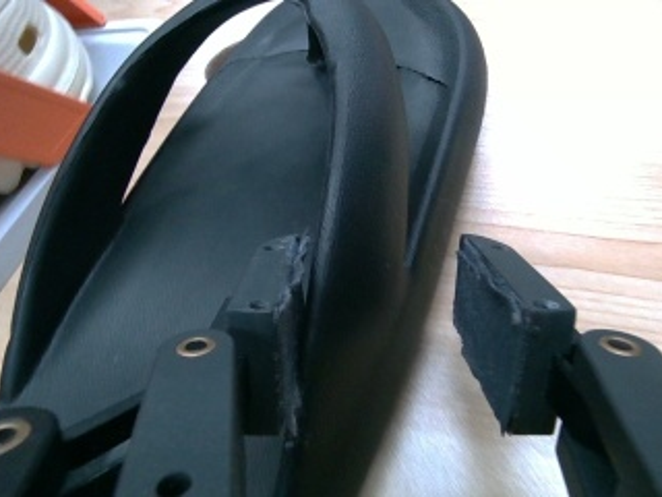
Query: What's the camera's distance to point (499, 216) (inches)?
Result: 5.8
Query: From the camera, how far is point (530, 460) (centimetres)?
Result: 10.5
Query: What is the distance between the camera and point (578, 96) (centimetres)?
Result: 17.1
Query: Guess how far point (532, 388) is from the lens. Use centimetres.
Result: 7.2
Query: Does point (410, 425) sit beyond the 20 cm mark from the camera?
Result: No.
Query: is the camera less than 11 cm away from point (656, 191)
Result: No.
